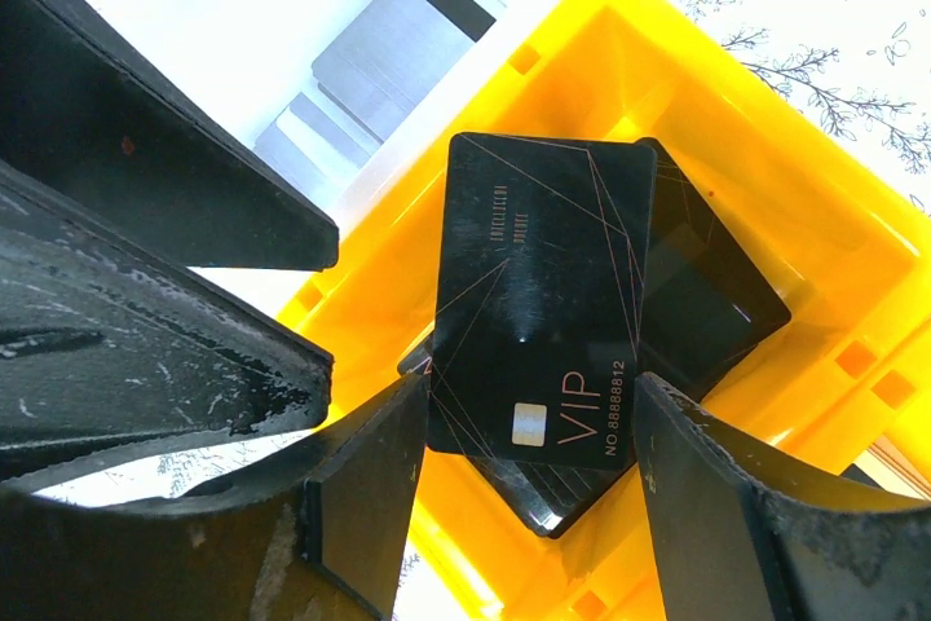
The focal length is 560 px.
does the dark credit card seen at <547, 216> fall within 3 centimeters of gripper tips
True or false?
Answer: False.
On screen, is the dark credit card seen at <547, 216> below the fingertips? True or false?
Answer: False.
